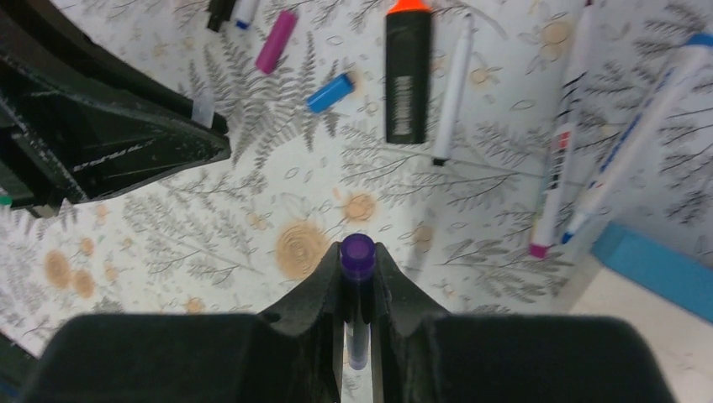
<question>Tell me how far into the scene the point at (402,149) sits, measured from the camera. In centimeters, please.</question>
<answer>~22.6 cm</answer>
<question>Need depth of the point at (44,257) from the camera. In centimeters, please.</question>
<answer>~37.4 cm</answer>
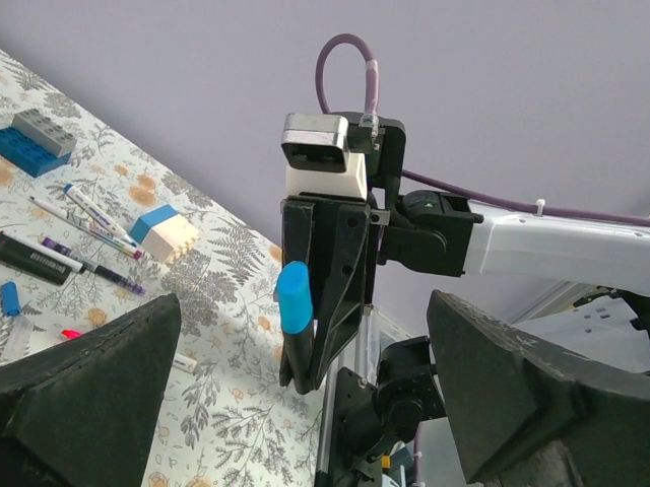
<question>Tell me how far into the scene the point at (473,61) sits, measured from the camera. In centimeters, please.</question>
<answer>~63.3 cm</answer>
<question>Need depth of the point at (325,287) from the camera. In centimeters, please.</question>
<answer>~29.5 cm</answer>
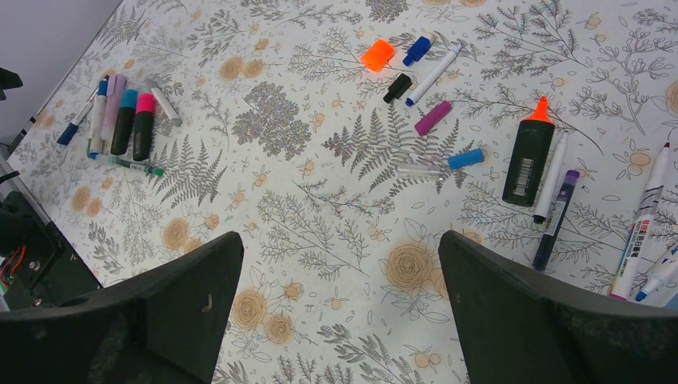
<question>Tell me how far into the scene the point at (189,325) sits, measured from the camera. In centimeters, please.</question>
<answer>~9.8 cm</answer>
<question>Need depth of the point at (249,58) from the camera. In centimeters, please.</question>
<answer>~47.7 cm</answer>
